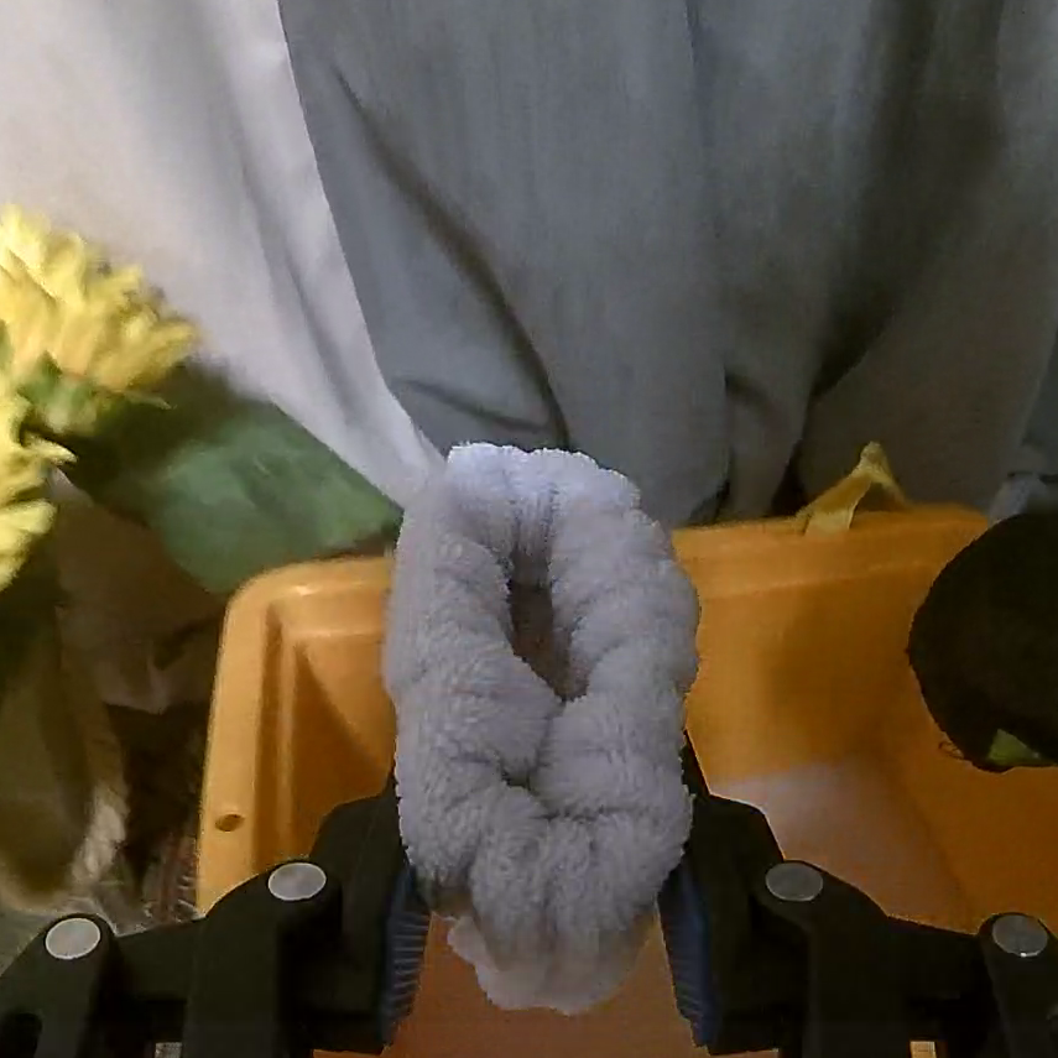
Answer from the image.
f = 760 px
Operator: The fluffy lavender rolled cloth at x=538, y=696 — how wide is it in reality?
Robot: Best guess: 0.037 m.
